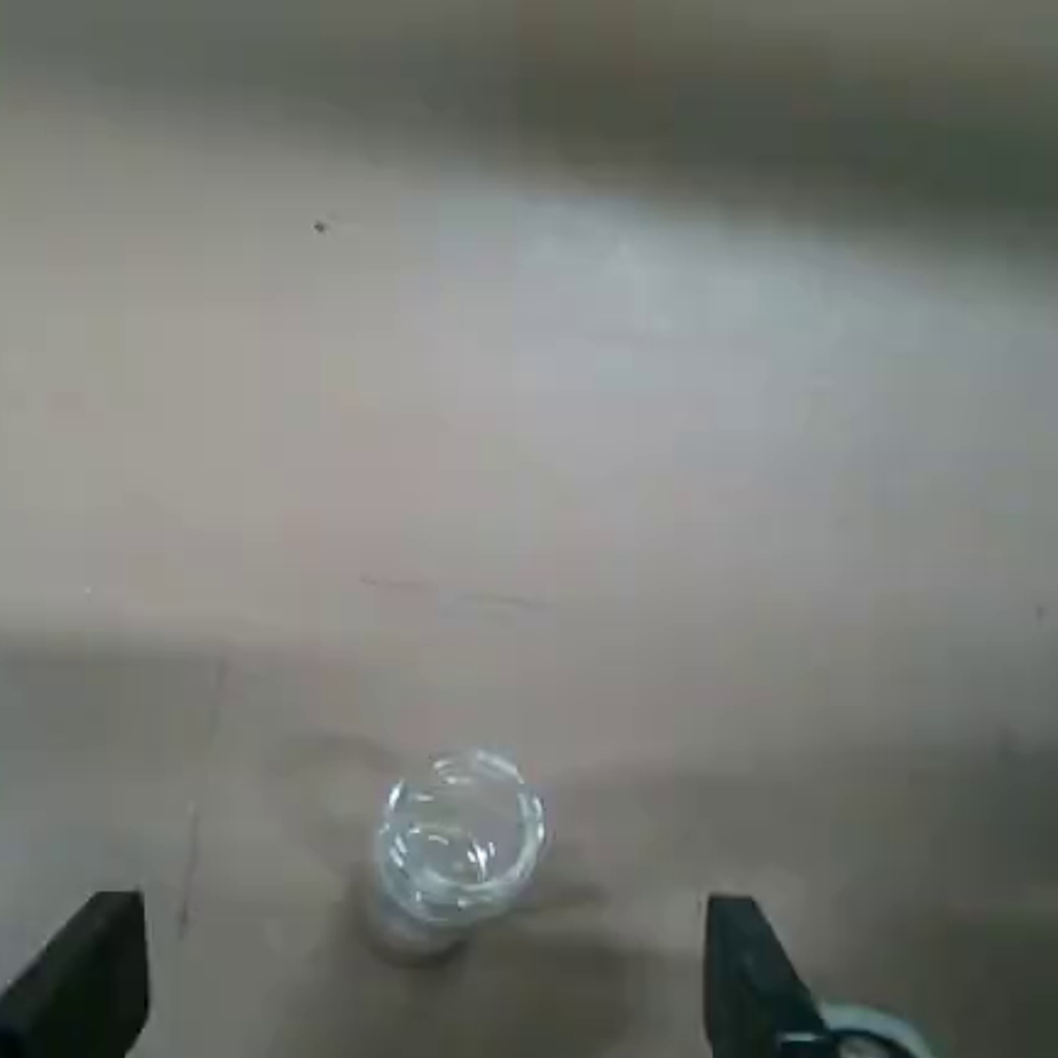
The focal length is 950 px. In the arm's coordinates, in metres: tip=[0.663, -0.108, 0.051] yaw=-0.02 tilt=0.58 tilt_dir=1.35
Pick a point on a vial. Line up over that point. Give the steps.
Vial: at (459, 838)
Where the gripper would land: (416, 937)
Error right in the picture ≈ 0.009 m
Error up in the picture ≈ 0.019 m
Picture right, in the arm's axes = (cos(yaw), sin(yaw)) = (cos(-0.02), sin(-0.02)) = (1.000, -0.020)
Picture up, in the arm's axes = (-sin(yaw), cos(yaw)) = (0.020, 1.000)
Move = error right × picture right + error up × picture up = 0.009 × (1.000, -0.020) + 0.019 × (0.020, 1.000) = (0.009, 0.019) m
New position = tip + move = (0.663, -0.108) + (0.009, 0.019) = (0.672, -0.089) m
Length of the move = √(0.009² + 0.019²) = 0.021 m
Lined up before moving (within 0.02 m)? 0.021 ≥ 0.02, so no
